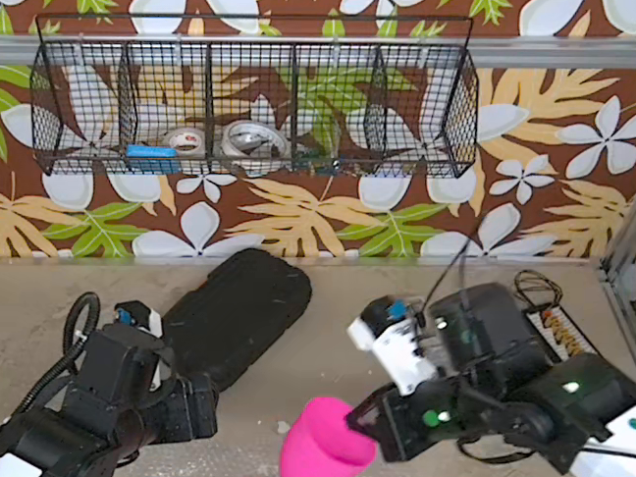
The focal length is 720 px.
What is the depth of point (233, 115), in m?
1.011
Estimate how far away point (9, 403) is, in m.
1.058
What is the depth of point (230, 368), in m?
1.032
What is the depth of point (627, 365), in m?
1.103
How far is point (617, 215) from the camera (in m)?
1.204
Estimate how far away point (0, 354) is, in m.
1.110
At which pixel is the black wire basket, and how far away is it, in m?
(261, 96), 1.014 m
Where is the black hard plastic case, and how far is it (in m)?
(247, 296), 1.103 m
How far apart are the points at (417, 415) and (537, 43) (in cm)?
61.0
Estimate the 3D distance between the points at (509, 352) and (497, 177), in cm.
64.7
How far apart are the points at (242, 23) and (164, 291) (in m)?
0.447
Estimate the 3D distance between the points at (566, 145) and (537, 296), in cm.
23.7
